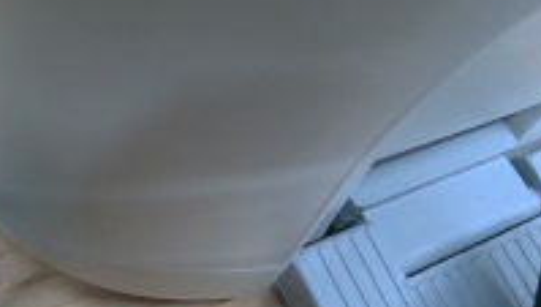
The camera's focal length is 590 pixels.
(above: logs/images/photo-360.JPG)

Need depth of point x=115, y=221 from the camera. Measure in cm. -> Approximately 7.2 cm
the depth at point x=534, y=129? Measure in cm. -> Approximately 11.4 cm
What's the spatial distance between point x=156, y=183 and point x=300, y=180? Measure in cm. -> Approximately 1.6 cm
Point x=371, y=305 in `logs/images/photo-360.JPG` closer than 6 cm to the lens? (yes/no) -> No
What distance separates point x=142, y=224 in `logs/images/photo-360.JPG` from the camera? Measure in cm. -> Approximately 7.2 cm
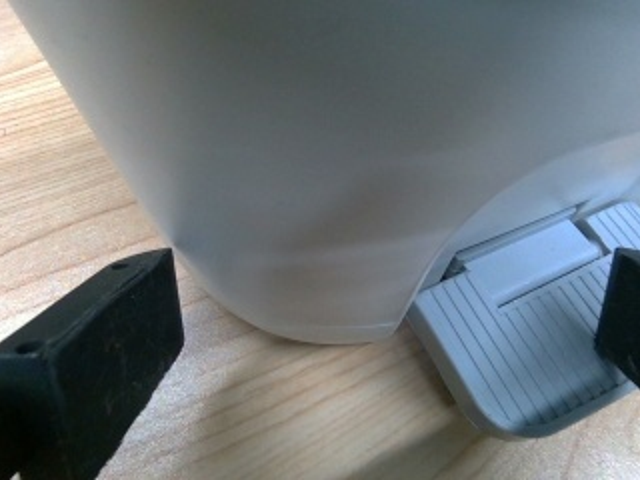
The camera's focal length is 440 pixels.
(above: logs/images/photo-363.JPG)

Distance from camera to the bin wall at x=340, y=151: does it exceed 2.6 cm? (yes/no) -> Yes
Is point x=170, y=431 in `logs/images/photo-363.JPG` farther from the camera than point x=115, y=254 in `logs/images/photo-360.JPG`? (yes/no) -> Yes
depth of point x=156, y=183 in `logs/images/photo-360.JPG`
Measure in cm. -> Approximately 6.5 cm
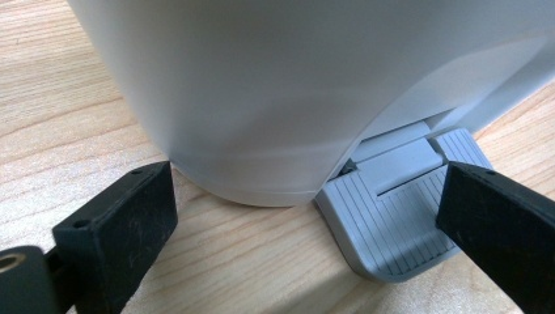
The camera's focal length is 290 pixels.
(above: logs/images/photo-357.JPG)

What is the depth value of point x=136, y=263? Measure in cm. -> Approximately 6.5 cm
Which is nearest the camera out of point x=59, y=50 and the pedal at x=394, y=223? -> The pedal at x=394, y=223
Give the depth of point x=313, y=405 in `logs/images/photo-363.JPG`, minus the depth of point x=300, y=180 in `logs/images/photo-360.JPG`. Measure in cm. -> 4.1 cm
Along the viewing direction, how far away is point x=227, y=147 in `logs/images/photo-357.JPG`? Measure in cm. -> Approximately 6.6 cm
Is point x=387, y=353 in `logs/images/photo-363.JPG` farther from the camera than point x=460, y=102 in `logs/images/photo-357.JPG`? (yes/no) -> Yes
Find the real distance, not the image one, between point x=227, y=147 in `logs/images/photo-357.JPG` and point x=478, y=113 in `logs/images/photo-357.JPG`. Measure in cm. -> Approximately 10.2 cm
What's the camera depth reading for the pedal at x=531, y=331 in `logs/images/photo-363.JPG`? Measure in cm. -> Approximately 8.6 cm
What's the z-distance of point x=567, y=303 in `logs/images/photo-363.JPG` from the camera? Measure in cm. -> Approximately 8.9 cm
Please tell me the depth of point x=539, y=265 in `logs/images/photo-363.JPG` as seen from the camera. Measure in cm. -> Approximately 9.2 cm
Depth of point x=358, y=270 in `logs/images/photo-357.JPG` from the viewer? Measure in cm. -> Approximately 9.5 cm
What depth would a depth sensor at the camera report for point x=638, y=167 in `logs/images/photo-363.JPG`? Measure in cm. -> Approximately 9.7 cm
